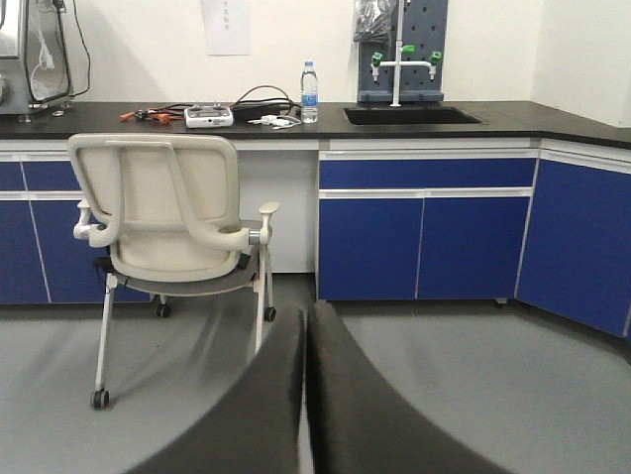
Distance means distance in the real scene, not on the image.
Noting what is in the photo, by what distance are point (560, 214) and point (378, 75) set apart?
1008mm

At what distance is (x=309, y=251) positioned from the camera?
2.279m

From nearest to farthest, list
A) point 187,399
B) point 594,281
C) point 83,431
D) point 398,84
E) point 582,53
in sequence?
point 83,431 < point 187,399 < point 594,281 < point 582,53 < point 398,84

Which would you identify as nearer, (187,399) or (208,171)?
(208,171)

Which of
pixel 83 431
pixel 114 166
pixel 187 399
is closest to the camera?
pixel 114 166

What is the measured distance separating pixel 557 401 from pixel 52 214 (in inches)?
71.45

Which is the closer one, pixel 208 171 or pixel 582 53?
pixel 208 171

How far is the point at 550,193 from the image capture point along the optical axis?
1.770 m

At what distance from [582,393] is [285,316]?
1776 mm

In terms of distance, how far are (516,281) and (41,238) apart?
182.8 cm

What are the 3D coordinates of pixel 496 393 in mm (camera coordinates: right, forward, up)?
(574, 1595, -494)

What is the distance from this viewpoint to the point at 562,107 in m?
2.123

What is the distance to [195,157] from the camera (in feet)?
3.915

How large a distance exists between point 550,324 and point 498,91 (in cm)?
113.5

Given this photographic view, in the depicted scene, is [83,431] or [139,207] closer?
[139,207]

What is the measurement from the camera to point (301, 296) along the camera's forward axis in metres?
2.138

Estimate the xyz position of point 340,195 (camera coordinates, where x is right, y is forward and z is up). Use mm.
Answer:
(92, 1796, 153)

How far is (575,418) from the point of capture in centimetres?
149.6

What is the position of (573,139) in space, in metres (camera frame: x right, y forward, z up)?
(0.870, 1.667, 0.331)

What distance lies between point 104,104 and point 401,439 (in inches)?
98.19

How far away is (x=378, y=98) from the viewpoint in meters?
2.291

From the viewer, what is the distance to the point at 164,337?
1.855 m

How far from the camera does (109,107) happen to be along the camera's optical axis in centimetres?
215.8
